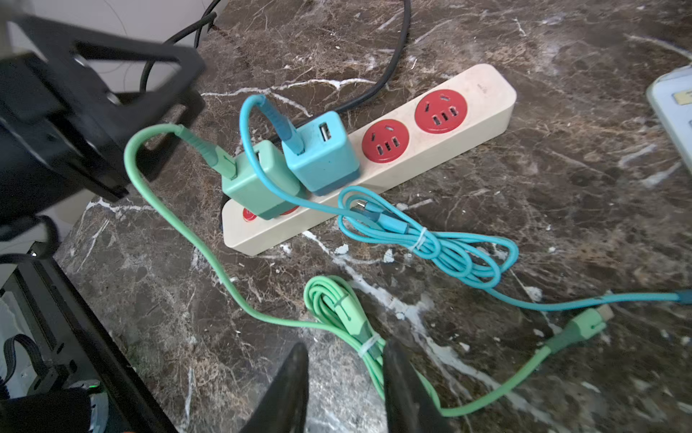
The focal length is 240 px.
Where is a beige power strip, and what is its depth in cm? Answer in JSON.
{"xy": [488, 93], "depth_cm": 17.4}
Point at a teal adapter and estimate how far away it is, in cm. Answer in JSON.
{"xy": [323, 163], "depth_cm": 15.3}
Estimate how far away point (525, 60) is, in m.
0.205
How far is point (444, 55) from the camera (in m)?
0.235
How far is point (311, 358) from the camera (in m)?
0.180
